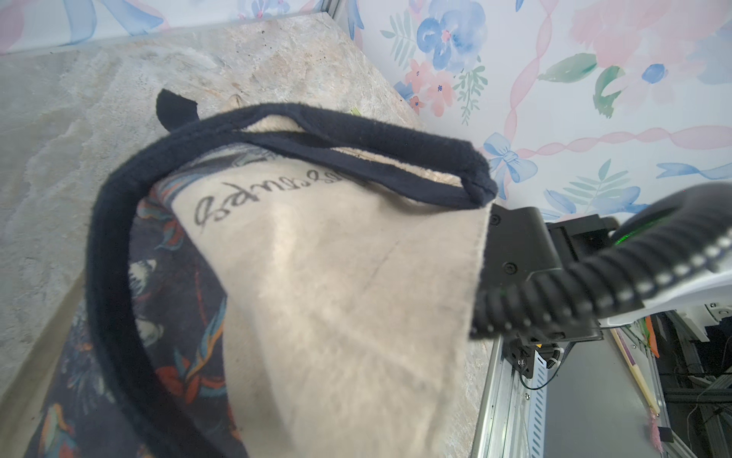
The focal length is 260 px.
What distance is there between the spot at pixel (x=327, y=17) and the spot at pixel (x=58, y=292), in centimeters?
67.0 cm
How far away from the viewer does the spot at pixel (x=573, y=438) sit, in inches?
17.6 in
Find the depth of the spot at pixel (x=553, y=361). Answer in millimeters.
498 mm
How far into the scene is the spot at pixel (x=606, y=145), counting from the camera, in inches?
20.9 in
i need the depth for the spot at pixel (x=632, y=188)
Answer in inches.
21.5 in
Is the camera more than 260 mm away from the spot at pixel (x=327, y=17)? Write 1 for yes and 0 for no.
1
